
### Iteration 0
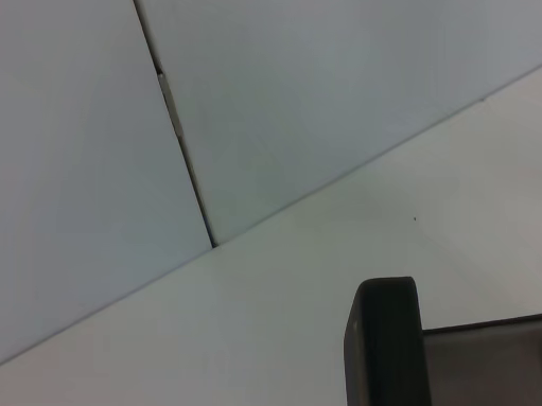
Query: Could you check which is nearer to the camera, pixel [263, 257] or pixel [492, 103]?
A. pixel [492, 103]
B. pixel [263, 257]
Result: B
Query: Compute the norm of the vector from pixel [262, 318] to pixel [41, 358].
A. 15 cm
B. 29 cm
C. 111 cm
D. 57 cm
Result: A
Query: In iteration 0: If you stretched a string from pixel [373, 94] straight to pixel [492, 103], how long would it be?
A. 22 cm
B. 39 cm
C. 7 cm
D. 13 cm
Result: D

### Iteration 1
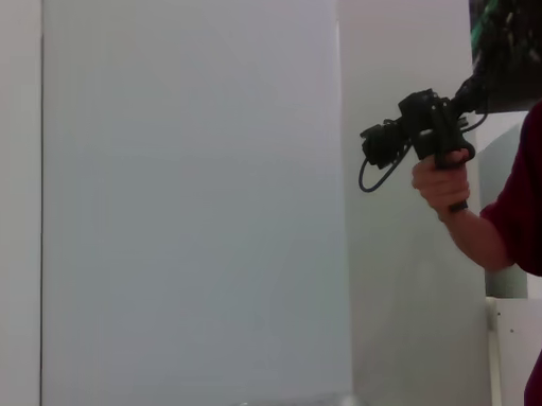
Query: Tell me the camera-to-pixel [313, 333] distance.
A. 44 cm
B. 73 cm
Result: B
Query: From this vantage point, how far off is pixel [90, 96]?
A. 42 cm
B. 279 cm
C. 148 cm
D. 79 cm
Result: D
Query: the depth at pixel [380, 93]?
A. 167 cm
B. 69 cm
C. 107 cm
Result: A

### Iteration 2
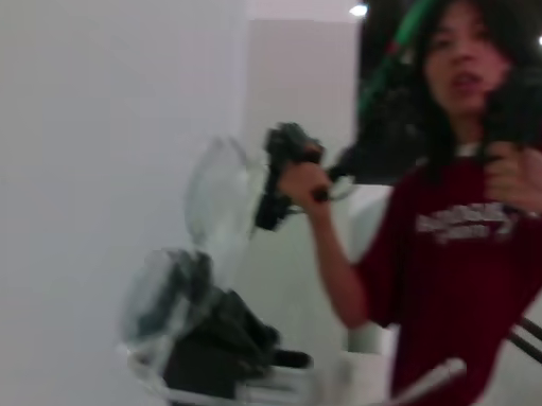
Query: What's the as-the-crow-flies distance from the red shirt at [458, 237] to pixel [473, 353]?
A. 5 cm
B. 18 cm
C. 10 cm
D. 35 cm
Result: B

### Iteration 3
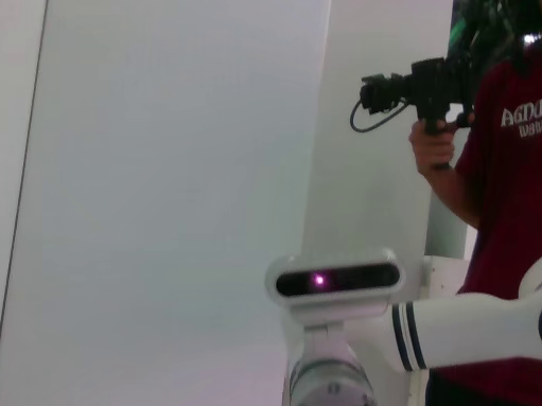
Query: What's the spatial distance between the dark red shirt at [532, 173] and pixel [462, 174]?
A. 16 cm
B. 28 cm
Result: A
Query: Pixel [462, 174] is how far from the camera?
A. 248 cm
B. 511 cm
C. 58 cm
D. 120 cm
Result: D
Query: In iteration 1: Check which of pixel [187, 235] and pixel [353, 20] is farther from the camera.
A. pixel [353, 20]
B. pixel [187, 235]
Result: A
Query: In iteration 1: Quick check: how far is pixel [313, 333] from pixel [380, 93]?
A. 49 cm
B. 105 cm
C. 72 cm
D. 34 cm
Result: B
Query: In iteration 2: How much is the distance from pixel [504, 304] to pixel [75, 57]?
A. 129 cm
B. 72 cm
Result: B
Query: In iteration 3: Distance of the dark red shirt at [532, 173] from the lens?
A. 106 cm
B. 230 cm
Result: A
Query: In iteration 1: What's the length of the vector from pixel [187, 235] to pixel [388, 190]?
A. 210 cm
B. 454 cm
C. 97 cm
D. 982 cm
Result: C
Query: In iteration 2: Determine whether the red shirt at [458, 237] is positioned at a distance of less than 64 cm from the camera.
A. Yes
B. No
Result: B
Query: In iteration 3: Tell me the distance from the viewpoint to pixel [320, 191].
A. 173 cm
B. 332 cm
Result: A
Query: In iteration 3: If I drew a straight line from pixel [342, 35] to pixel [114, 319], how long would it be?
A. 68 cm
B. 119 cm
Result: B
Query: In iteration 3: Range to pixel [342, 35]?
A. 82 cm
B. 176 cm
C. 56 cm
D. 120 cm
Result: B
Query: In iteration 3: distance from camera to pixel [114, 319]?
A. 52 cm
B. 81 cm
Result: B
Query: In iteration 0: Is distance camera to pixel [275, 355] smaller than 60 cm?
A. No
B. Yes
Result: B
